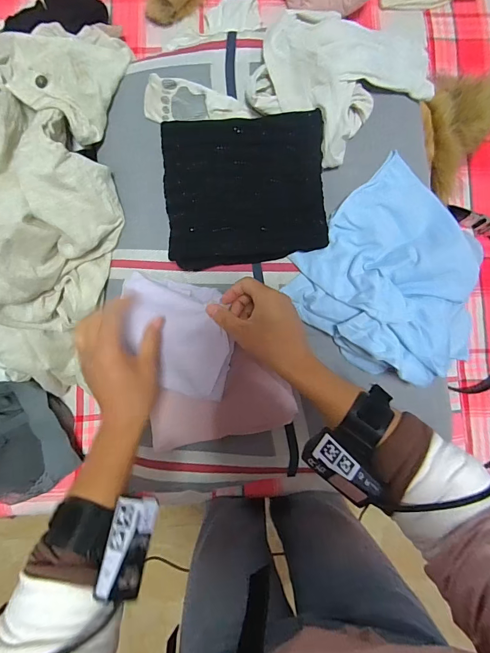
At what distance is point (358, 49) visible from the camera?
1.317ft

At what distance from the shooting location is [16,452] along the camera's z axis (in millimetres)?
652

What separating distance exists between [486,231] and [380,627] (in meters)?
0.699

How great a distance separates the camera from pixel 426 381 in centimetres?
44.5

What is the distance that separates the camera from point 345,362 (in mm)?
494

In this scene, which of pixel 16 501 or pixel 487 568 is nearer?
pixel 487 568

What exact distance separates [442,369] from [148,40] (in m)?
0.822

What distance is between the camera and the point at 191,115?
433mm

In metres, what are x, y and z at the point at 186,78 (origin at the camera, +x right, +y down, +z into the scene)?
(-0.074, -0.317, 0.430)

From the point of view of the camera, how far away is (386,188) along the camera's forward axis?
44.1 centimetres

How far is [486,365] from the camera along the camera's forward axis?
2.500ft

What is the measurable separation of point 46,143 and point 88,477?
0.356m

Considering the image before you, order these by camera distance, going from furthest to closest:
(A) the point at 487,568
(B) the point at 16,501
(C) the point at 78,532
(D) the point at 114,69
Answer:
(B) the point at 16,501, (D) the point at 114,69, (C) the point at 78,532, (A) the point at 487,568

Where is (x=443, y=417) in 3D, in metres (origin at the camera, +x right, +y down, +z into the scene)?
(0.288, 0.129, 0.542)

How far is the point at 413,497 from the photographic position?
0.327m

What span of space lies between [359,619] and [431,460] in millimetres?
276

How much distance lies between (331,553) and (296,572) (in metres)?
0.076

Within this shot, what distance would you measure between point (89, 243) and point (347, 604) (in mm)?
566

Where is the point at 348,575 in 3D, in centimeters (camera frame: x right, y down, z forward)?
(14.5, 34.1, 54.4)

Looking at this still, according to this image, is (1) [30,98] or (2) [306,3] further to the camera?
(2) [306,3]

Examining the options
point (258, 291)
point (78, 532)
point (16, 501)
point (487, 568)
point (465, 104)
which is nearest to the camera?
point (487, 568)

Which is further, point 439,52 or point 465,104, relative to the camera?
point 439,52

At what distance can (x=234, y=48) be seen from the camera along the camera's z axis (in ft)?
1.351
